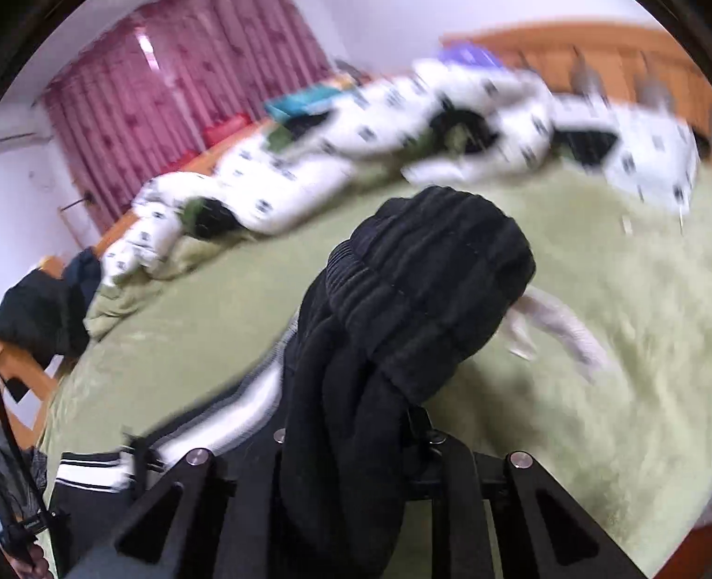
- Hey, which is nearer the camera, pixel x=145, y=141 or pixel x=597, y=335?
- Pixel x=597, y=335
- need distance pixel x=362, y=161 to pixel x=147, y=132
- 224.1 centimetres
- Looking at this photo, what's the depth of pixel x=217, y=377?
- 32.9 centimetres
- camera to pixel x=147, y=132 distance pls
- 161.5 centimetres
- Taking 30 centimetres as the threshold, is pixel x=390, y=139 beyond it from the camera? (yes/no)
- Yes
